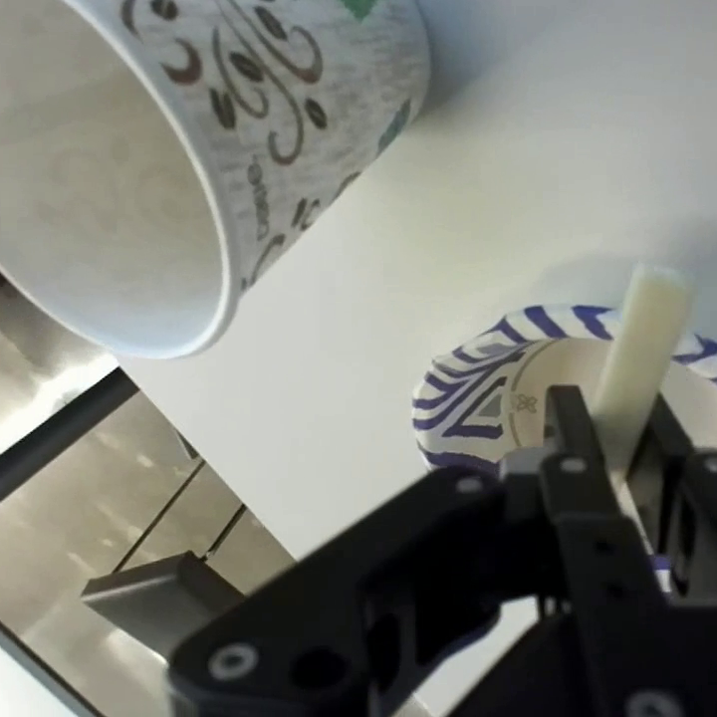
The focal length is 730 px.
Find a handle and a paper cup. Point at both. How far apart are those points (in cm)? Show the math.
Handle: at (641, 349), depth ≈ 14.6 cm
Paper cup: at (304, 109), depth ≈ 16.4 cm
Gap across the image ≈ 9.0 cm
Depth gap = 16.4 − 14.6 = 1.8 cm
Distance = √(gap across the image² + depth gap²) = √(9.0² + 1.8²) = 9.2 cm
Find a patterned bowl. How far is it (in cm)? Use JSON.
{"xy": [464, 408], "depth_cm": 27.7}
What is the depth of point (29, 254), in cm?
18.4
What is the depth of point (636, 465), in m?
0.157
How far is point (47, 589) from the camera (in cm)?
334.9
